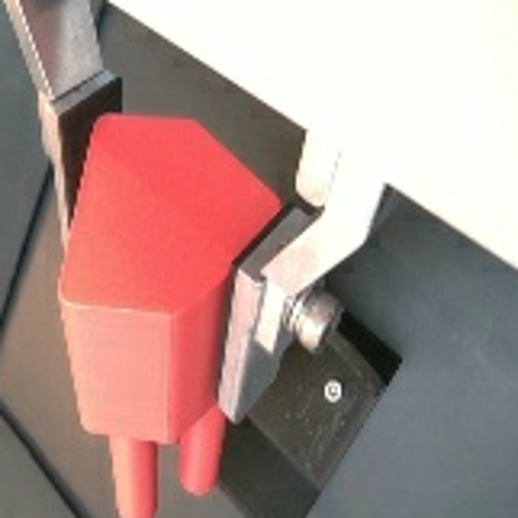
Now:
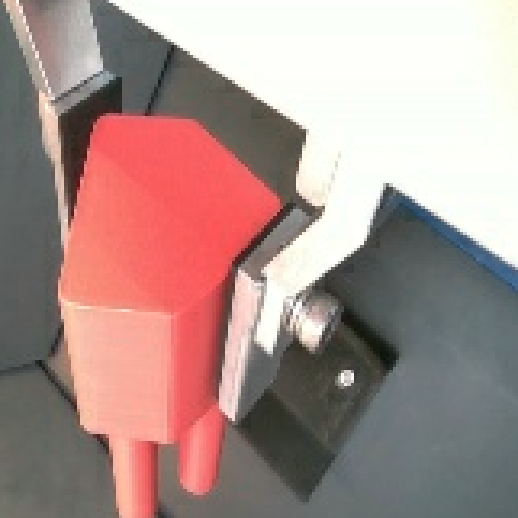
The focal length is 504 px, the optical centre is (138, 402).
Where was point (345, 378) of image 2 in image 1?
[332, 393]
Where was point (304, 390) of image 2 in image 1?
[280, 410]
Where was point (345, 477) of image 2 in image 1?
out of view
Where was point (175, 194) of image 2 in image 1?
moved
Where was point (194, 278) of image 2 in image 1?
moved
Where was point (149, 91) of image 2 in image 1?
hidden
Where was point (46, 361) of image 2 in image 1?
out of view
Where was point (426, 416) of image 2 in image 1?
[438, 443]
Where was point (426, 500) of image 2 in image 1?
out of view
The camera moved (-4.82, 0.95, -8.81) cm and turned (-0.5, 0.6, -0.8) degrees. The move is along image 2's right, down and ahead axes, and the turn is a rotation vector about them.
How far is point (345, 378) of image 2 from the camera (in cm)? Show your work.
Match in image 1: (332, 393)
Lens distortion: small, but non-square pixels can throw off triangulation
Depth by eye ≈ 39.0 cm
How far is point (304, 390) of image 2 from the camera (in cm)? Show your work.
Match in image 1: (280, 410)
Lens distortion: small
Corrected for the turn = (280, 410) rotated by (0.5, -0.6, 0.8) degrees = (274, 408)
Shift in x = 274 − 304 = -30 px
Pixels from centre = 274 − 138 = 136 px
Depth = (focal length × move right − pixels from centre × move ahead) / shift = (504 × (-4.82) − 136 × (-8.81)) / (-30) = (-2429.28 − (-1198.16)) / (-30) = -1231.12 / (-30) = 41.0 cm
